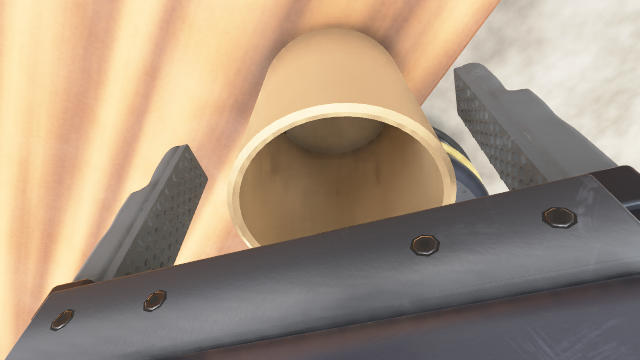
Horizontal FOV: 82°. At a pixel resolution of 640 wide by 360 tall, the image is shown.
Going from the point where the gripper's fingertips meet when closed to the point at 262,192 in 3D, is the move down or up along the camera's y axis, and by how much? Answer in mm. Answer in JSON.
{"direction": "down", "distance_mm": 27}

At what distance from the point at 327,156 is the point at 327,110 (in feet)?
0.350

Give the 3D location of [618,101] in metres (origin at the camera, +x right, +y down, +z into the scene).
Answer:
(0.814, -0.214, 1.011)

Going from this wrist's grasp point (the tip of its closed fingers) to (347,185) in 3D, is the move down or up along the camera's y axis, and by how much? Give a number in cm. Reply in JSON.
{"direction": "down", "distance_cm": 2.4}

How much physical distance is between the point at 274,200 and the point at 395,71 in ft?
0.239

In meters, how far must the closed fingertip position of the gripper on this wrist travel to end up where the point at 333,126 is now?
0.047

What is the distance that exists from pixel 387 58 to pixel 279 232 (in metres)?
0.086

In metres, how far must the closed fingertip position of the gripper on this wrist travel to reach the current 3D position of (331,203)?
0.040

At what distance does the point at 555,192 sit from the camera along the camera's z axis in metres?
0.062

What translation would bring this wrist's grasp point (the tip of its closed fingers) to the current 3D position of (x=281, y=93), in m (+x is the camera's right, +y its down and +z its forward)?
(-0.012, -0.007, -0.033)

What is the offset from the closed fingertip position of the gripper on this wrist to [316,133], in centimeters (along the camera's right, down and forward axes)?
(-0.2, -0.4, 4.9)

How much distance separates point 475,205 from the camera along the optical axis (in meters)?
0.065

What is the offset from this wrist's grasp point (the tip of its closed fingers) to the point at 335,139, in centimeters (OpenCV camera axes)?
(0.9, -0.1, 5.1)

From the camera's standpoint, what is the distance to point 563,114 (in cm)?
103.4

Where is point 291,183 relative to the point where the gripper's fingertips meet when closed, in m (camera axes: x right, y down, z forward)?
(-0.013, 0.023, 0.023)

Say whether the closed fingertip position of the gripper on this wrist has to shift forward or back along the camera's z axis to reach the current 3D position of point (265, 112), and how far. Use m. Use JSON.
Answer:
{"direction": "back", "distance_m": 0.037}

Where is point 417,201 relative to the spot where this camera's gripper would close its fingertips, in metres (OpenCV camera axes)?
(0.039, 0.030, -0.009)

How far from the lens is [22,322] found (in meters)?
0.319

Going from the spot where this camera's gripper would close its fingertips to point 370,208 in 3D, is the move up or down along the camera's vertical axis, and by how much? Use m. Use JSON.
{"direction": "down", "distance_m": 0.034}

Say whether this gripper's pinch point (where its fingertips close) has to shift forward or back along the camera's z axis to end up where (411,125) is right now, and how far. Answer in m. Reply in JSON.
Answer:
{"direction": "back", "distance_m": 0.049}
